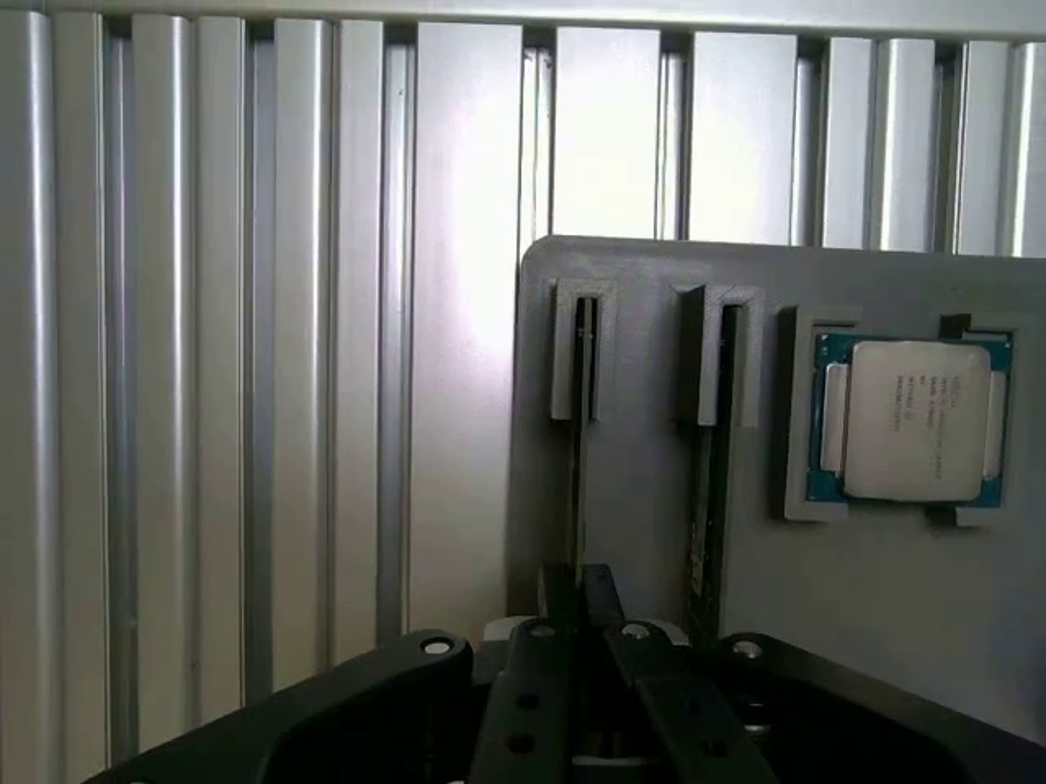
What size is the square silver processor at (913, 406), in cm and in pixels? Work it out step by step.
Physical size ≈ 4.2 cm
Edge pixels: (913, 342), (913, 500)
Size in the image = 500 − 342 = 158 px
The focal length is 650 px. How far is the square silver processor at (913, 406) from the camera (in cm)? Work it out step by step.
Distance = focal length × physical size / size in the image = 650 × 4.2 / 158 = 17.3 cm
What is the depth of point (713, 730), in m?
0.076
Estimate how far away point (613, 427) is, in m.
0.180
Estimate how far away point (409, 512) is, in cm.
18.7
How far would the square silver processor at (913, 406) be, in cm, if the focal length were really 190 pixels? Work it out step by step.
Distance = focal length × physical size / size in the image = 190 × 4.2 / 158 = 5.1 cm
